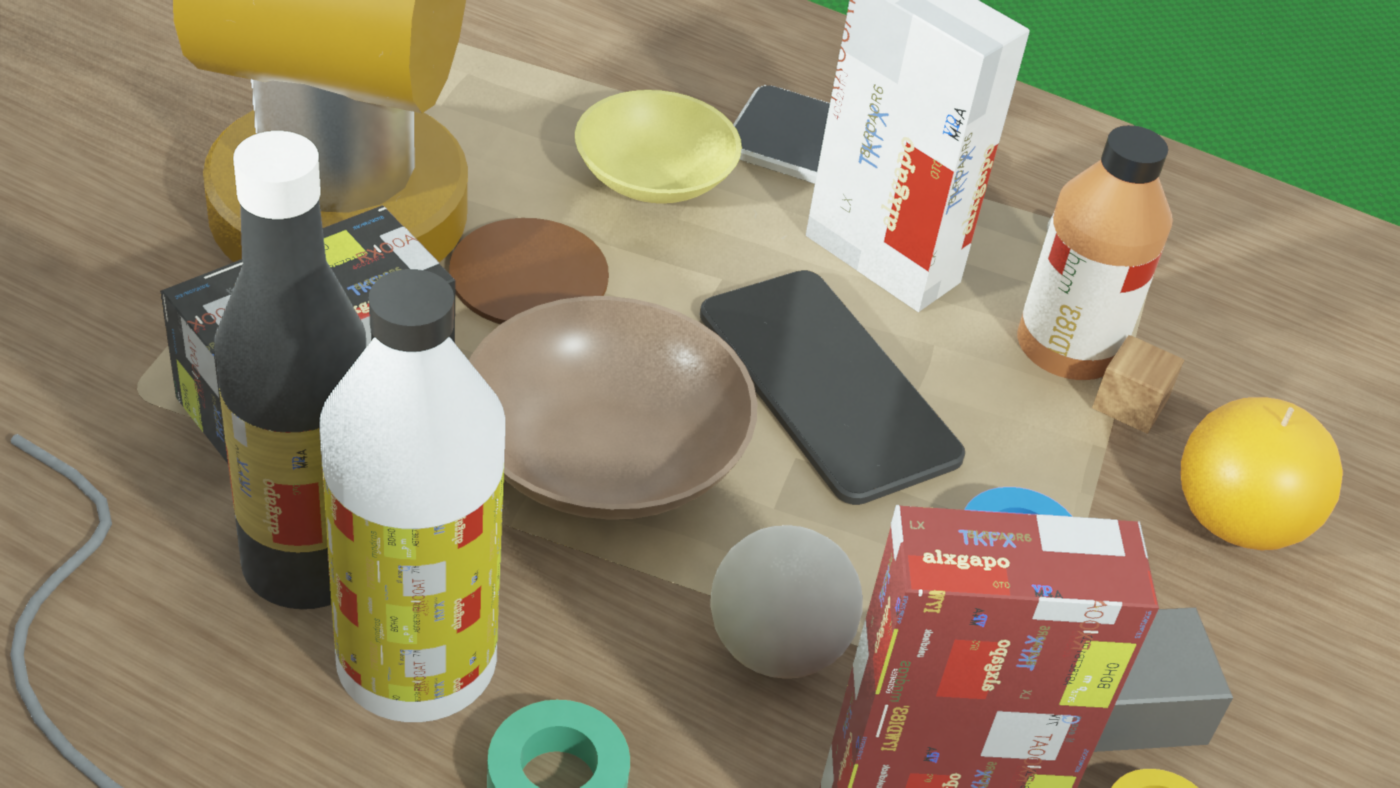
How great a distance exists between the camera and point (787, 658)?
2.522 feet

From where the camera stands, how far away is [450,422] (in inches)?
26.12

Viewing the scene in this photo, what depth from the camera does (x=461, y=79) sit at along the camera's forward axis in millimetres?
1094

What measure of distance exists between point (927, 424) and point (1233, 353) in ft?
0.642

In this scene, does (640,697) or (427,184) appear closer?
(640,697)

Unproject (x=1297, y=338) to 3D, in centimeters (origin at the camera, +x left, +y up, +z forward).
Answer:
(-33.2, 3.1, 100.5)

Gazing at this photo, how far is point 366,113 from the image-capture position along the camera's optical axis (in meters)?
0.906

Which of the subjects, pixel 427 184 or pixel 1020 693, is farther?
pixel 427 184

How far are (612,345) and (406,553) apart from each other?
25.3 centimetres

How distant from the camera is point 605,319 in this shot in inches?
36.11

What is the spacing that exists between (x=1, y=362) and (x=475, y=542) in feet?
1.072

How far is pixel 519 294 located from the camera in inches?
37.76

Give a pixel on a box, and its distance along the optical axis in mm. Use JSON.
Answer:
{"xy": [913, 139], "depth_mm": 927}

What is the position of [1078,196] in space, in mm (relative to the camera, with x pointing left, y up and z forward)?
(-189, 99, 904)

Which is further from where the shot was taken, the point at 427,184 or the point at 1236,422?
the point at 427,184

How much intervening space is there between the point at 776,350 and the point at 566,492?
0.147 m

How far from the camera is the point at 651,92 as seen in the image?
1.060 metres

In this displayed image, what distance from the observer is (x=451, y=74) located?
1096 millimetres

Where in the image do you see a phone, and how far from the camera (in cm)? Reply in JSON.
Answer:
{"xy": [833, 387], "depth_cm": 92.8}
